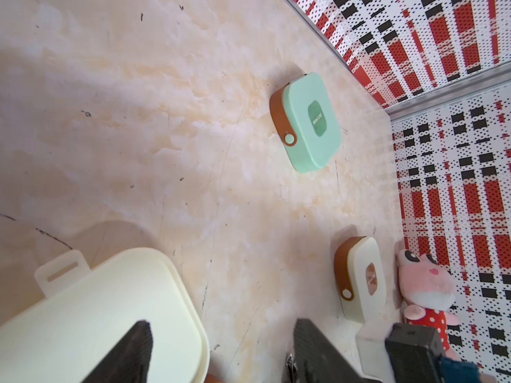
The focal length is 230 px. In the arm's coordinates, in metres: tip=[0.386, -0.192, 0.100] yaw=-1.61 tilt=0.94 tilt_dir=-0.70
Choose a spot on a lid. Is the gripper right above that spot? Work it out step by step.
Lid: pixel (42, 352)
Where the gripper would land: (144, 303)
Gap right in the picture: about -0.053 m
Gap up in the picture: about -0.017 m
Picture right, in the arm's axes = (cos(yaw), sin(yaw)) = (cos(-1.61), sin(-1.61)) = (-0.039, -0.999)
Picture up, in the arm's axes = (-sin(yaw), cos(yaw)) = (0.999, -0.039)
Move = gap right * picture right + gap up * picture up = -0.053 * (-0.039, -0.999) + (-0.017) * (0.999, -0.039) = (-0.015, 0.054) m
New position = tip + move = (0.386, -0.192) + (-0.015, 0.054) = (0.371, -0.138) m
Length of the move = sqrt((-0.015)^2 + 0.054^2) = 0.056 m
Lined up (within 0.02 m)? 0.056 >= 0.02, so no
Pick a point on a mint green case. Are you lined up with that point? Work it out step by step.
Mint green case: pixel (306, 101)
Where the gripper would land: (144, 303)
Gap right in the picture: about 0.170 m
Gap up in the picture: about 0.202 m
Picture right, in the arm's axes = (cos(yaw), sin(yaw)) = (cos(-1.61), sin(-1.61)) = (-0.039, -0.999)
Picture up, in the arm's axes = (-sin(yaw), cos(yaw)) = (0.999, -0.039)
Move = gap right * picture right + gap up * picture up = 0.170 * (-0.039, -0.999) + 0.202 * (0.999, -0.039) = (0.195, -0.178) m
New position = tip + move = (0.386, -0.192) + (0.195, -0.178) = (0.581, -0.370) m
Length of the move = sqrt(0.195^2 + (-0.178)^2) = 0.264 m
Lined up (within 0.02 m)? 0.264 >= 0.02, so no
